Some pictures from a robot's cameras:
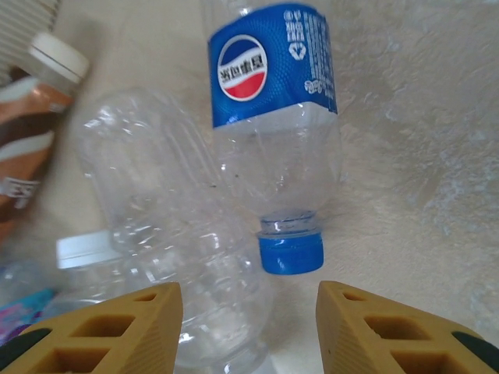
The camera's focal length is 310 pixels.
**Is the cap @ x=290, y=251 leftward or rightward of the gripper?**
right

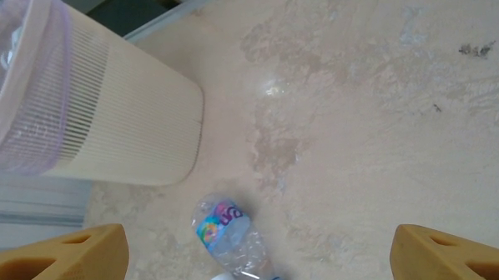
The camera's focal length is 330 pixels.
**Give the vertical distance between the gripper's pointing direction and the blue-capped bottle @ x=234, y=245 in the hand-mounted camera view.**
down by 264 mm

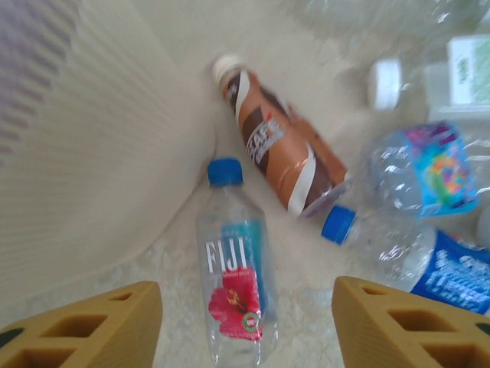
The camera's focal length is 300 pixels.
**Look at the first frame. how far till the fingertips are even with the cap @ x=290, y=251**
40 mm

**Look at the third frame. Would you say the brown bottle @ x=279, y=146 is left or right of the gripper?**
right

